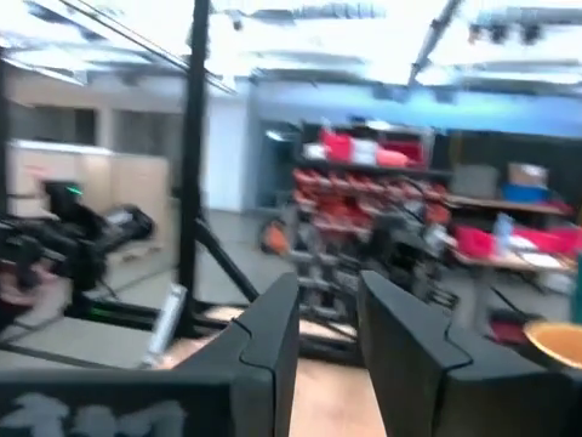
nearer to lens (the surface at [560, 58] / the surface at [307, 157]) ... surface at [307, 157]
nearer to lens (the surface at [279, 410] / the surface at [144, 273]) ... surface at [279, 410]
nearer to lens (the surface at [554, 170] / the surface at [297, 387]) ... surface at [297, 387]
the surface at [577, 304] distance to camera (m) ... 0.36
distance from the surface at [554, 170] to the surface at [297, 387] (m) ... 4.58
